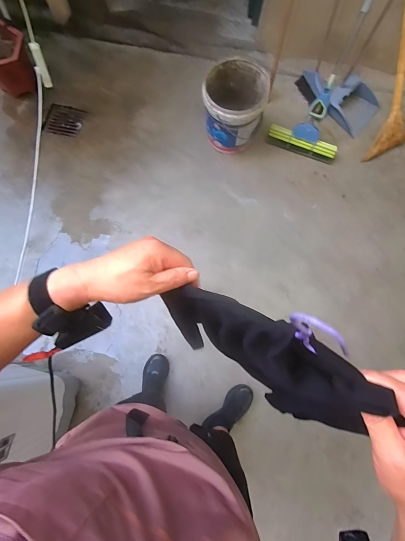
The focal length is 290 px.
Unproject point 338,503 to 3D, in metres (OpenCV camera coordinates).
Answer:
(0.537, 0.917, 1.144)

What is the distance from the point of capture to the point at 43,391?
1063mm

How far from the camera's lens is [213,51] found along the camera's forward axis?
1591 millimetres

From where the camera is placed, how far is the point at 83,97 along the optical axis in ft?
5.503

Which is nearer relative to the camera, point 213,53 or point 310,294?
point 310,294

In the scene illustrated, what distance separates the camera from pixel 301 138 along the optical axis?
151.1 cm

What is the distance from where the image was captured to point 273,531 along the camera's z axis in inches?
49.93

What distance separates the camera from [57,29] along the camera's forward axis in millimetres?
1661

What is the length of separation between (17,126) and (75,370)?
1.355 m

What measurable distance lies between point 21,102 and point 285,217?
5.225 ft

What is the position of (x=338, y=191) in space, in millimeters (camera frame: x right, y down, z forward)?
(697, -403, 1488)

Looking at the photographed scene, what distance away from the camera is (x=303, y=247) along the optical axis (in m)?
1.407

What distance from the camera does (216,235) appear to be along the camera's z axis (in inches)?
59.77

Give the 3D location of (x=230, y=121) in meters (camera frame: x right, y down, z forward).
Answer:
(0.126, -0.676, 1.315)

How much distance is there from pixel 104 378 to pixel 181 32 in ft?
6.475

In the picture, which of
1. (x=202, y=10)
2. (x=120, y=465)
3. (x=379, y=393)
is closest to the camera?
(x=379, y=393)

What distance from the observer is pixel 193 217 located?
1.547 m

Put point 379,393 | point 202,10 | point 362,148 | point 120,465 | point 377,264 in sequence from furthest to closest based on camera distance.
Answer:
point 202,10
point 362,148
point 377,264
point 120,465
point 379,393

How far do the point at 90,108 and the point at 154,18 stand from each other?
2.075 feet

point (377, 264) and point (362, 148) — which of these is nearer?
point (377, 264)

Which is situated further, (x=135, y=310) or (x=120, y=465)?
(x=135, y=310)

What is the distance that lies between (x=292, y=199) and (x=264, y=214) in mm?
170

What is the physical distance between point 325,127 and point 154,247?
1.658 meters
